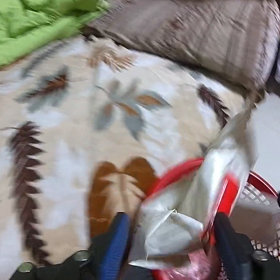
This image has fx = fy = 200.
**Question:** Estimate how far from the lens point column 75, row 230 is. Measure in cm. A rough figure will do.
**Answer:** 19 cm

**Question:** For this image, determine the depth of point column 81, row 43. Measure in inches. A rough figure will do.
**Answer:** 22 in

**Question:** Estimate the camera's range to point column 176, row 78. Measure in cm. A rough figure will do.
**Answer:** 43 cm

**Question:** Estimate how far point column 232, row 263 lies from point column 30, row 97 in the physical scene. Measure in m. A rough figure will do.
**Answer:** 0.41 m

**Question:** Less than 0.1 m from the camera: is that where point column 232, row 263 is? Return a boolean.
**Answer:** True

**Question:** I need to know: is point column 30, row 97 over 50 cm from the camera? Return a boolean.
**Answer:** False

